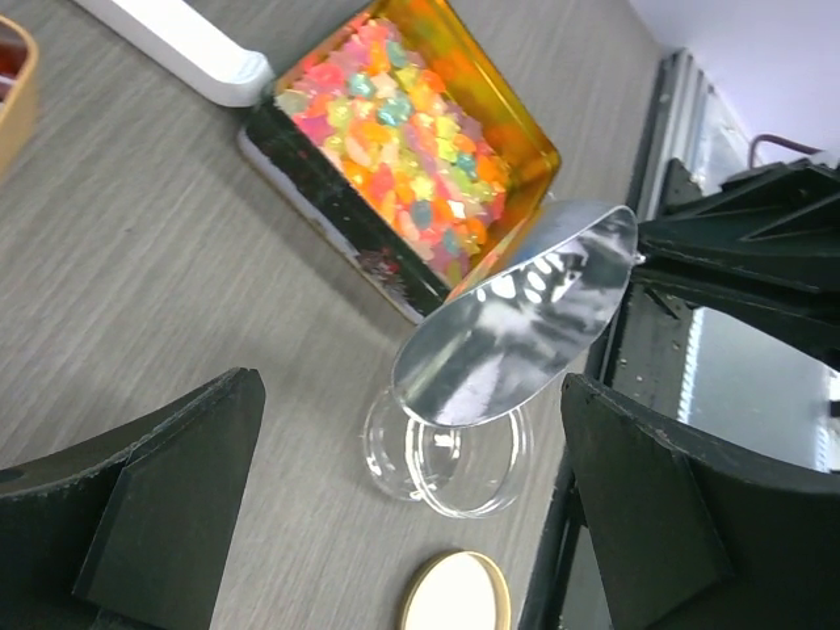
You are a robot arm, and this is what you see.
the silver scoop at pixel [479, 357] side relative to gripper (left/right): right
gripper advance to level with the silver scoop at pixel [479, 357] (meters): 0.017
